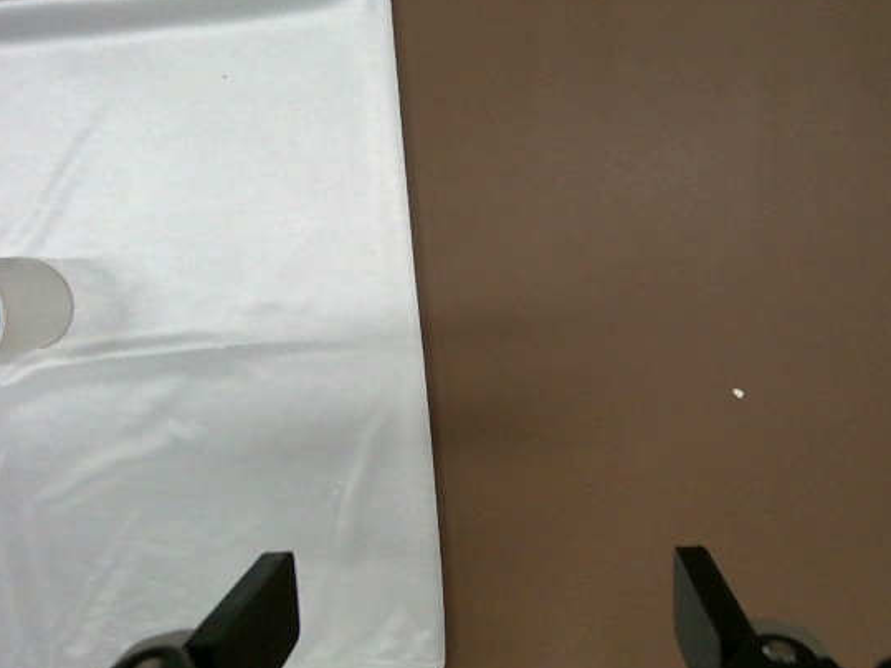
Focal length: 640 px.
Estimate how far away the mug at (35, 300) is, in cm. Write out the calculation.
True size ≈ 8.4 cm
Opposite edges: (35, 260), (35, 349)
Apparent size = 349 − 260 = 89 px
Distance = focal length × true size ÷ apparent size = 640 × 8.4 ÷ 89 = 60.4 cm
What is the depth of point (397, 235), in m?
0.588
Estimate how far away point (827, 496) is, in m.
0.607
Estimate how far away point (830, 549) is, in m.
0.614
